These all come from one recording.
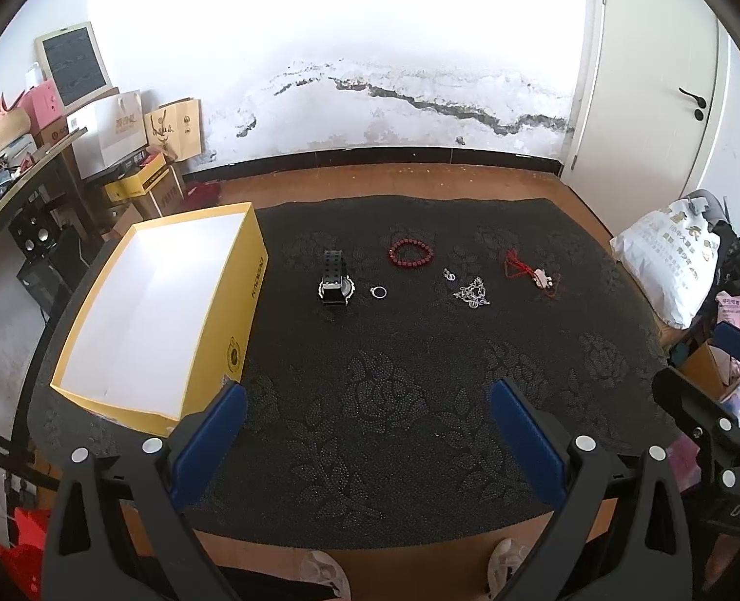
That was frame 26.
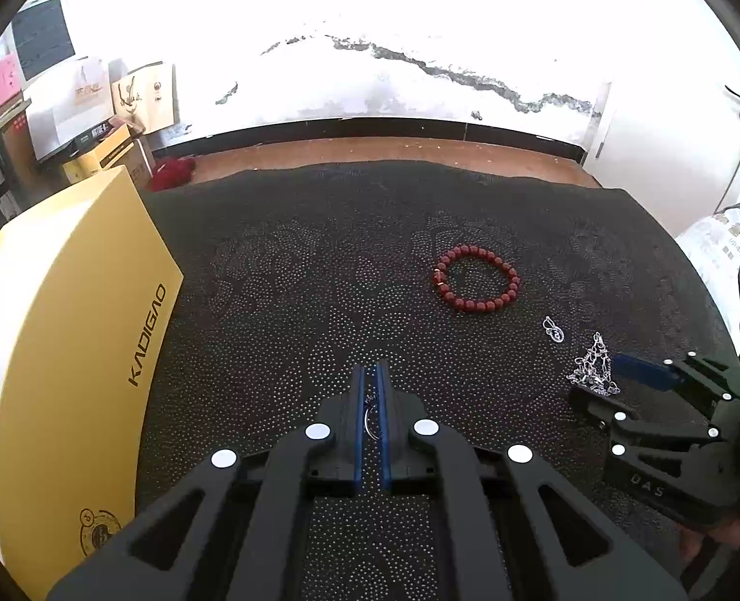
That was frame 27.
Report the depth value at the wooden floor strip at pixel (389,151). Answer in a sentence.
It's roughly 122.0 centimeters from the lens.
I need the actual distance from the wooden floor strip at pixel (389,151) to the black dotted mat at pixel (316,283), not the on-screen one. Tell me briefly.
About 121.0 centimeters, straight-line.
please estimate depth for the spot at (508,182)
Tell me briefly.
Roughly 30.4 centimeters from the viewpoint.
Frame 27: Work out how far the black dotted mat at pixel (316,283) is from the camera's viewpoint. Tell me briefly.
Roughly 20.9 centimeters from the viewpoint.
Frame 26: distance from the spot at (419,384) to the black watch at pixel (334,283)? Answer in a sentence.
I get 15.7 centimeters.
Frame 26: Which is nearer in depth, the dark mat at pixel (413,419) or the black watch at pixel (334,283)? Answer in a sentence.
The dark mat is closest.
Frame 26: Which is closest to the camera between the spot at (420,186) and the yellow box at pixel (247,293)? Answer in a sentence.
The yellow box at pixel (247,293) is in front.
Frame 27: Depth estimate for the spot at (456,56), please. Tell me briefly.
Around 97.8 centimeters.
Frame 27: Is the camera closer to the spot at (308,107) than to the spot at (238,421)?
no
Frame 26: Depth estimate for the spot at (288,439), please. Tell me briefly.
About 28.6 centimeters from the camera.
